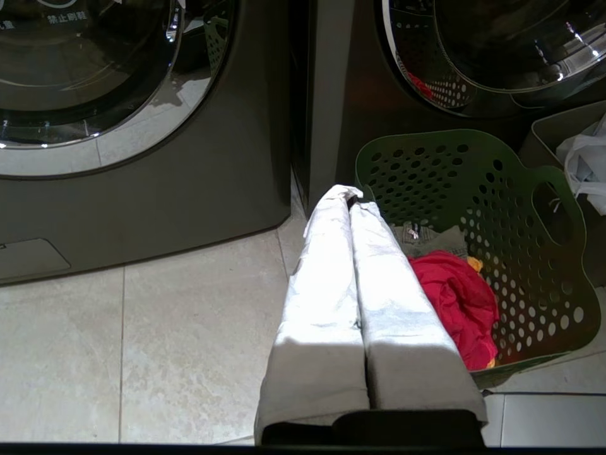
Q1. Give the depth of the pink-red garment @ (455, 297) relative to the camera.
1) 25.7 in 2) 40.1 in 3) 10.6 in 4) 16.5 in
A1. 1

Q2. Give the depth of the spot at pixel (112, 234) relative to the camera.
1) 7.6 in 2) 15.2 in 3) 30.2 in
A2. 3

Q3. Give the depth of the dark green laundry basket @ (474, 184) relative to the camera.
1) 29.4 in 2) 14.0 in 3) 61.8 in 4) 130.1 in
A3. 1

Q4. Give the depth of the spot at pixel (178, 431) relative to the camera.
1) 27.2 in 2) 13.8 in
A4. 1

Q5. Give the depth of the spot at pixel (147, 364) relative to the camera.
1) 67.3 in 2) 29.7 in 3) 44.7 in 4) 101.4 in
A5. 2

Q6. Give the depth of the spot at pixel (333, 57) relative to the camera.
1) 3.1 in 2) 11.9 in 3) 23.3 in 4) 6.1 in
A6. 3

